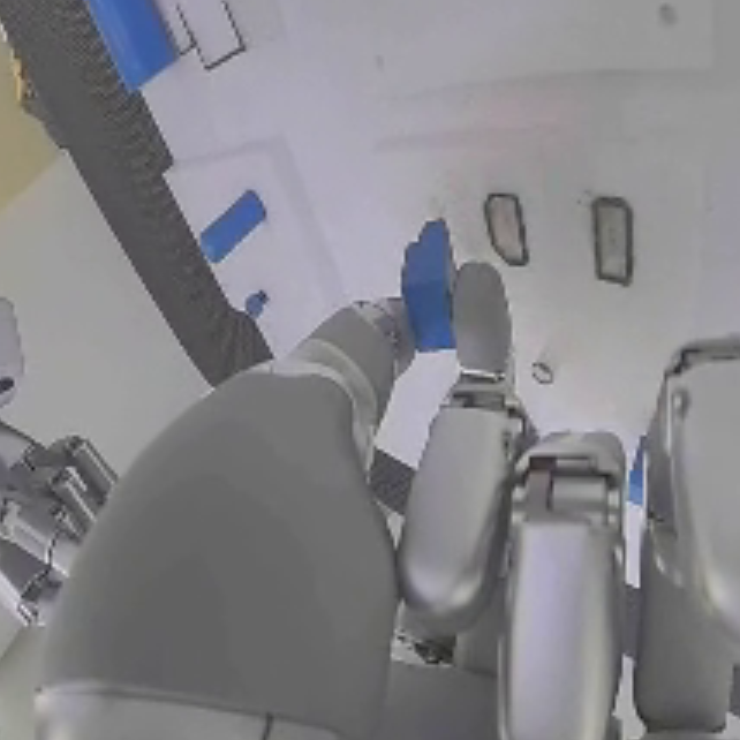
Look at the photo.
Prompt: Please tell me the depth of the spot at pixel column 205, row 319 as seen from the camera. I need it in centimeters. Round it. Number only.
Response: 52

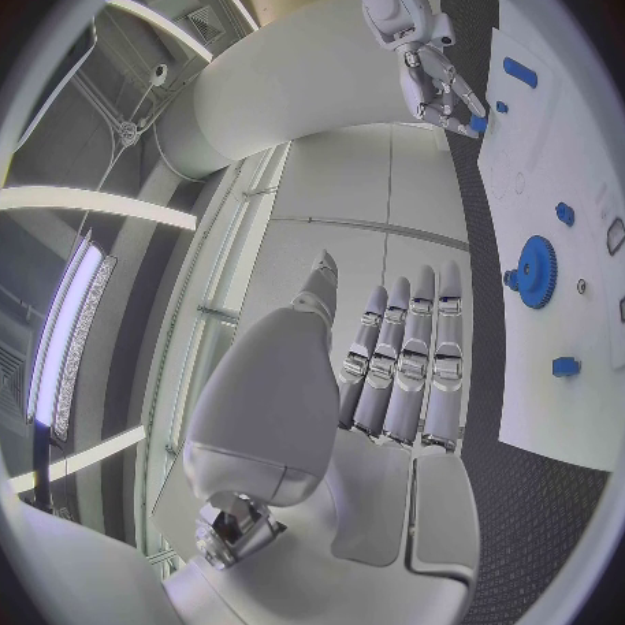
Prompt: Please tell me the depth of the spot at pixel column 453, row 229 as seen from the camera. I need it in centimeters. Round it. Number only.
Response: 94

